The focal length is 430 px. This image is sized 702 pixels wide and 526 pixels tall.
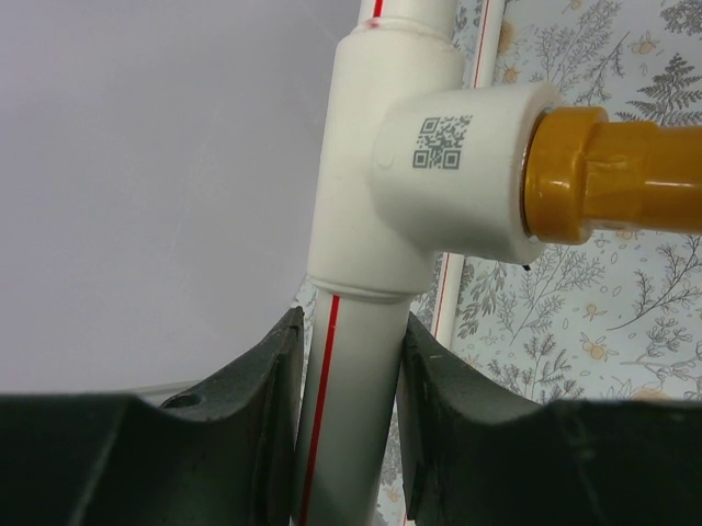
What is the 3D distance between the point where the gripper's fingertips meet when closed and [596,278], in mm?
357

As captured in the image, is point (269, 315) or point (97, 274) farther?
point (269, 315)

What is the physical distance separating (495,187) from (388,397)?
0.213ft

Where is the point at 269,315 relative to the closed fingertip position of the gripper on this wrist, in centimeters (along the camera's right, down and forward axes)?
(-14.6, 6.6, 57.3)

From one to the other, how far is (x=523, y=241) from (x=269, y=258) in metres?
0.590

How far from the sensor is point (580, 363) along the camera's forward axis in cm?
42.2

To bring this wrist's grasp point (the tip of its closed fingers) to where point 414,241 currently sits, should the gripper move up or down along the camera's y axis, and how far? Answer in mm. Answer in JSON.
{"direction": "up", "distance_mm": 25}

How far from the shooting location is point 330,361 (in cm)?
11.2

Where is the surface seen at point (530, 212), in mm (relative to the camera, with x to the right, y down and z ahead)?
(34, -10, 85)

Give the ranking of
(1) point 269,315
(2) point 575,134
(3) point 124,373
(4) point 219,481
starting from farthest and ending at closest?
1. (1) point 269,315
2. (3) point 124,373
3. (2) point 575,134
4. (4) point 219,481

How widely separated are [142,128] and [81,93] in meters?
0.061

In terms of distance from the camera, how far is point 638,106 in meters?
0.402

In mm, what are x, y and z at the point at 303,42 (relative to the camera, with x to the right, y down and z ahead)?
(-64, -262, 503)

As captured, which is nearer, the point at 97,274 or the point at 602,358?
the point at 602,358

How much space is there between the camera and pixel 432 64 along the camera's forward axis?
0.337 ft

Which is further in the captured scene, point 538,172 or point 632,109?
point 632,109

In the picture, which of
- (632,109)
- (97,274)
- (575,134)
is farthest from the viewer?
(97,274)

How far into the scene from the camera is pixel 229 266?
24.30 inches

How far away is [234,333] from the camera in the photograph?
0.695 metres

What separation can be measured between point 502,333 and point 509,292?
0.155ft

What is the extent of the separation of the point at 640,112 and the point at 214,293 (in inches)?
21.97

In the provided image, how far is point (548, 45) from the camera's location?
18.30 inches

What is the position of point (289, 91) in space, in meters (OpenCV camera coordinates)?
(-0.084, -0.213, 0.526)

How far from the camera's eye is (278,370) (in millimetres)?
94

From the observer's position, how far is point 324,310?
0.113 metres

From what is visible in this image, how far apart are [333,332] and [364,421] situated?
0.084 feet

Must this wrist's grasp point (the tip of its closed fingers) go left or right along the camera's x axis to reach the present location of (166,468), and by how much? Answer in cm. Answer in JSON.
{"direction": "left", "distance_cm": 1.8}
